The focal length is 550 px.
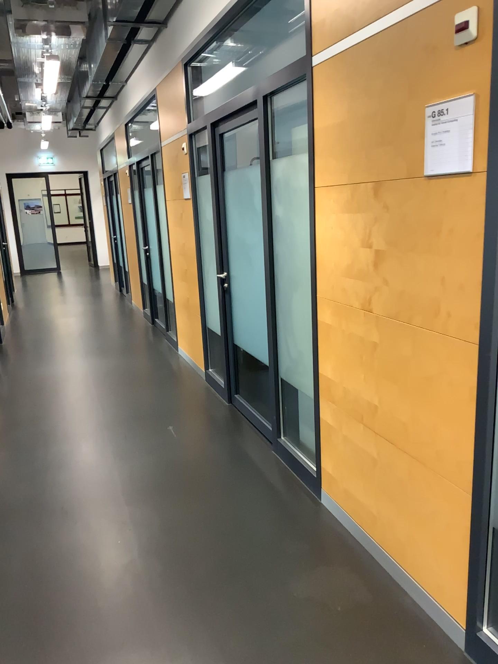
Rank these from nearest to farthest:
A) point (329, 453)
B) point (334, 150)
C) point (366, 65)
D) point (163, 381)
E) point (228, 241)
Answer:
1. point (366, 65)
2. point (334, 150)
3. point (329, 453)
4. point (228, 241)
5. point (163, 381)

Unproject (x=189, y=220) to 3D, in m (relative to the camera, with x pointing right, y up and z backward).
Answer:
(-0.50, 0.89, -4.71)

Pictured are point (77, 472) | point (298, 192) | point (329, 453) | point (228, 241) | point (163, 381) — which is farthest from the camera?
point (163, 381)

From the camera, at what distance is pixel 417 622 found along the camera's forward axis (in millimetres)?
2006

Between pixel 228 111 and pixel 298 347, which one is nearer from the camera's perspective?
pixel 298 347

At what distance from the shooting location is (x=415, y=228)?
185cm

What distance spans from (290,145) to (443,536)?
2048 mm

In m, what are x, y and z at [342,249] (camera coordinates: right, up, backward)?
(0.40, 0.32, -2.33)

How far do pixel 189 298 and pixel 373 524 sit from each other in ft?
9.99

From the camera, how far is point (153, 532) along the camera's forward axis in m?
2.61

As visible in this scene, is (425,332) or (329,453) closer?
(425,332)

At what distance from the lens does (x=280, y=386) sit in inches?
154

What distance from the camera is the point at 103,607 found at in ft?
7.02

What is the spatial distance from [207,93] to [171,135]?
2.93 ft

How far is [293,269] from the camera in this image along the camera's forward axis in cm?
294

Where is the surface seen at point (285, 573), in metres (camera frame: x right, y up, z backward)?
(0.16, -1.03, -2.29)

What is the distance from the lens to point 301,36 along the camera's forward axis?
2.45 meters

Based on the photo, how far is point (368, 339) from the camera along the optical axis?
2227 millimetres

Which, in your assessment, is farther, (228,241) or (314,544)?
(228,241)

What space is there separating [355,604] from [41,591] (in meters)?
1.25

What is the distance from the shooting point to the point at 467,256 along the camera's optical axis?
1639 mm

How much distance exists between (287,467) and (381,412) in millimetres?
1122

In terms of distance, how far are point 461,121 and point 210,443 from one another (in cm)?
253
